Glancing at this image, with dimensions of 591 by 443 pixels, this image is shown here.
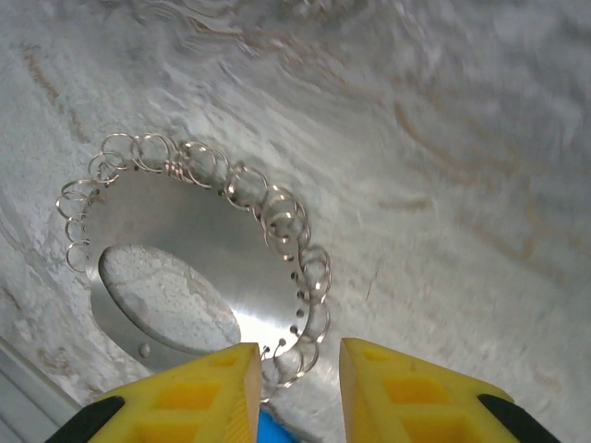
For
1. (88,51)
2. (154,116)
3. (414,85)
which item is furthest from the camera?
(88,51)

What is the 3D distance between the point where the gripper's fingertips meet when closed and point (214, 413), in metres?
0.04

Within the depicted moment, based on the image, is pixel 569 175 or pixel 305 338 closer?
pixel 569 175

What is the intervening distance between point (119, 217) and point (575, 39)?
258mm

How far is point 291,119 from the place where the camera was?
7.65 inches

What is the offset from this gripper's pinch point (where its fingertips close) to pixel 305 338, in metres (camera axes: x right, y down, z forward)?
(0.003, 0.024, 0.089)

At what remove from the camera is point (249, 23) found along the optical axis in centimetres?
20.9

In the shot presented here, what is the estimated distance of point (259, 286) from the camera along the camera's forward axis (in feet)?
0.64

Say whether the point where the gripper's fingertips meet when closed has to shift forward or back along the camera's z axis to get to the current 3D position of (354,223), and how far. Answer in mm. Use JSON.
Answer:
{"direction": "forward", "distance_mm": 84}

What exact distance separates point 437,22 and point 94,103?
0.744 feet

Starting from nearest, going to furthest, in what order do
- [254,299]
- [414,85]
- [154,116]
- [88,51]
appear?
[414,85] < [254,299] < [154,116] < [88,51]

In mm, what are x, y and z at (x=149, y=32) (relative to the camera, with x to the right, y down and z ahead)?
(-99, -127, 239)

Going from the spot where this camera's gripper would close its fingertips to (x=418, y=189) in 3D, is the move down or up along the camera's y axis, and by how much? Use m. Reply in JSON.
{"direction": "up", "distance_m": 0.050}

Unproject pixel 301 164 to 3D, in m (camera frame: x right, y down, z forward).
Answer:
(0.002, -0.030, 0.190)

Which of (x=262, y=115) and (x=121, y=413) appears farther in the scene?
(x=262, y=115)

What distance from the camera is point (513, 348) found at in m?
0.15

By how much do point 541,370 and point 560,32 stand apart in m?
0.14

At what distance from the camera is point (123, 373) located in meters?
0.23

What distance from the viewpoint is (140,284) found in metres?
0.23

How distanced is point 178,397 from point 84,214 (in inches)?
8.65

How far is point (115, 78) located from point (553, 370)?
0.30 meters

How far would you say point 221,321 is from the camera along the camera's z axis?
0.20 m

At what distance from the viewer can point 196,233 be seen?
0.21 m

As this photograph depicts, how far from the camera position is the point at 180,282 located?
0.702ft

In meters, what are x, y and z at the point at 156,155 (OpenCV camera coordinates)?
(-0.089, -0.042, 0.228)

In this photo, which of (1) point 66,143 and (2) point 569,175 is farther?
(1) point 66,143

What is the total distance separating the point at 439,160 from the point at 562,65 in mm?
61
